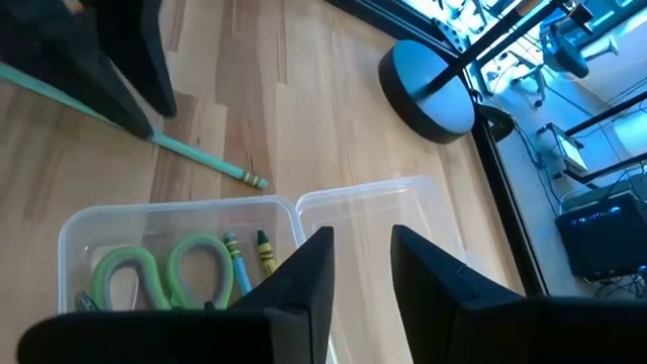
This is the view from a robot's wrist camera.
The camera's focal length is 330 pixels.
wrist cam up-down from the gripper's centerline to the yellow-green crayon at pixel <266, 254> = Down: 0.070 meters.
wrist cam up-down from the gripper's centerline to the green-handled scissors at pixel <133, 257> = Down: 0.048 meters.
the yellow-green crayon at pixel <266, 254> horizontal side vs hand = Left.
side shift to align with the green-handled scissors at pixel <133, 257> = Left: 0.121 meters.
